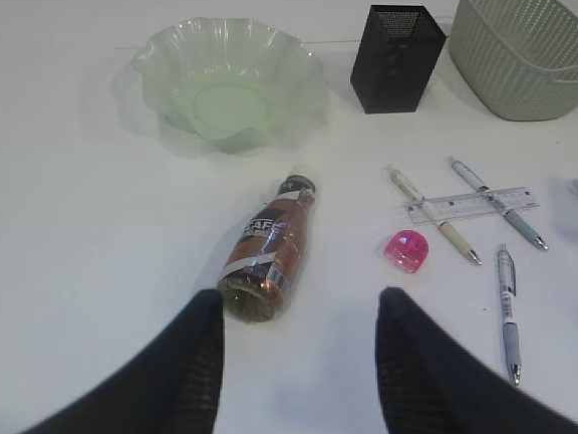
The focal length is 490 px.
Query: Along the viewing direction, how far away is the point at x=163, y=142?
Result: approximately 54.3 cm
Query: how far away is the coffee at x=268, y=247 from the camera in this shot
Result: approximately 40.8 cm
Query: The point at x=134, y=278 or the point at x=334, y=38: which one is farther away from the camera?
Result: the point at x=334, y=38
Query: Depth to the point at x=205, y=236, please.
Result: approximately 47.6 cm
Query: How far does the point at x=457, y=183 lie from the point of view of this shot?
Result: approximately 57.1 cm
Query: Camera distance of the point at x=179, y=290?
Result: approximately 43.7 cm
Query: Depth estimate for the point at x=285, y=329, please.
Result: approximately 43.0 cm
